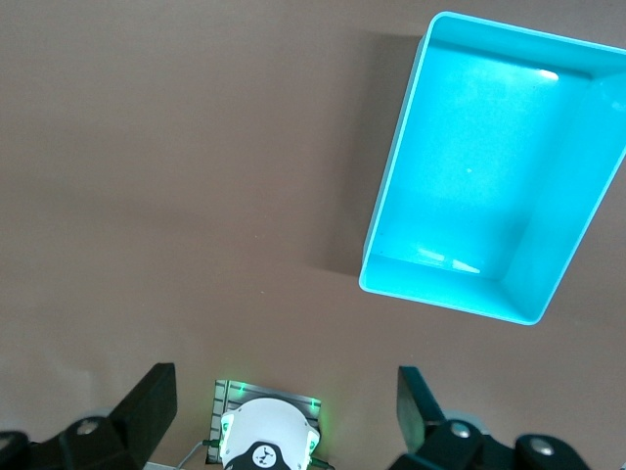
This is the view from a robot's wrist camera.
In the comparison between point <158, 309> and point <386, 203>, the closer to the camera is point <386, 203>.
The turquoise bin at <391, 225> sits 55.8 cm from the camera.
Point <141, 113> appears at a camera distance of 52.4 cm.
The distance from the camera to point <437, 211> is 54.4 cm.
